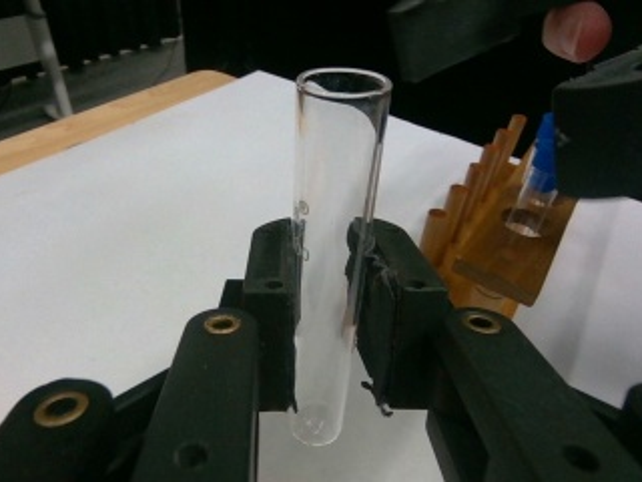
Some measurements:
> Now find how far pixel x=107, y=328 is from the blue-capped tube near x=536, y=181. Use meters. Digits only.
0.237
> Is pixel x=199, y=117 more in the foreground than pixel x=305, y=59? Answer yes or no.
Yes.
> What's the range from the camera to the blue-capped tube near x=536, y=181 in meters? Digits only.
0.202
